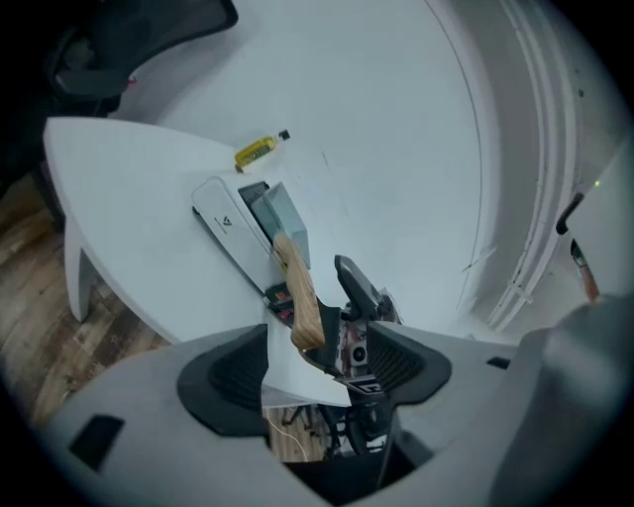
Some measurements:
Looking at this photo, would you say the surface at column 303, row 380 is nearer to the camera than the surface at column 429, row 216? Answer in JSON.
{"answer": true}
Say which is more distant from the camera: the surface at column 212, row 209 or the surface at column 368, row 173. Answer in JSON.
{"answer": "surface at column 368, row 173"}
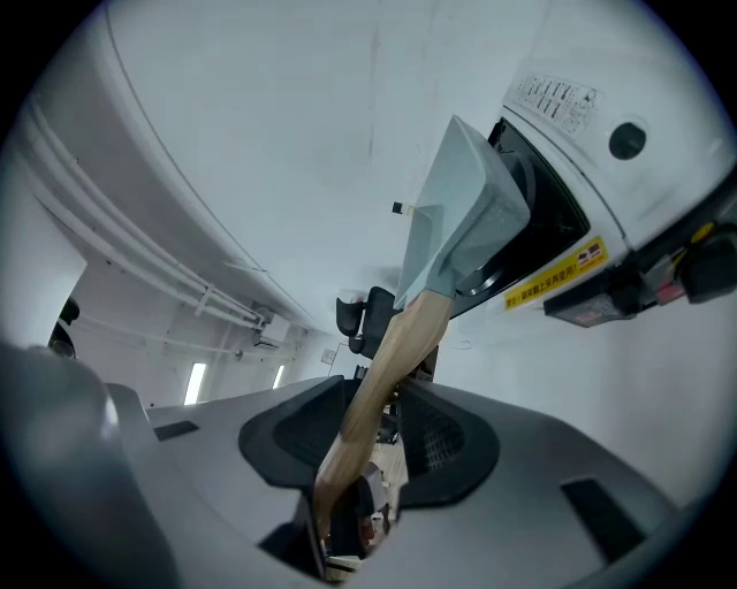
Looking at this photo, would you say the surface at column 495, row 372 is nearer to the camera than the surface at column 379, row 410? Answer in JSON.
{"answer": false}
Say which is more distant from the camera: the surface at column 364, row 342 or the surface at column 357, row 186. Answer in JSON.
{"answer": "surface at column 364, row 342"}
